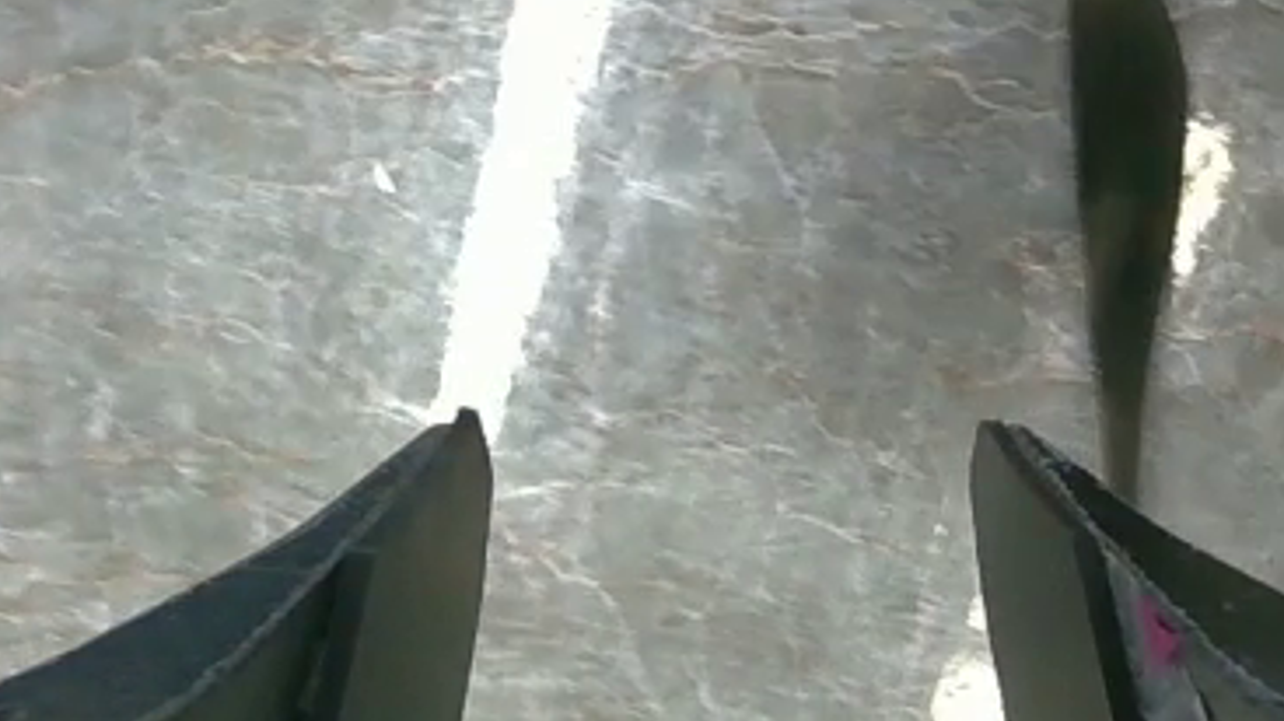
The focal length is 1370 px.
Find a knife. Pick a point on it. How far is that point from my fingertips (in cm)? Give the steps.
Where the fingertips would meet: pixel (728, 454), depth ≈ 14.9 cm
Knife: pixel (1128, 68), depth ≈ 18.2 cm
Forward = object depth − fingertip depth = 18.2 − 14.9 = 3.3 cm
Right of the fingertips ≈ 5.3 cm
Down from the fingertips ≈ -4.7 cm
Total distance = √(forward² + right² + down²) = √(3.3² + 5.3² + (-4.7)²) = 7.8 cm
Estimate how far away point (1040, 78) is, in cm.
18.5
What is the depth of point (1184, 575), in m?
0.099
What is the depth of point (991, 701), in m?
0.210
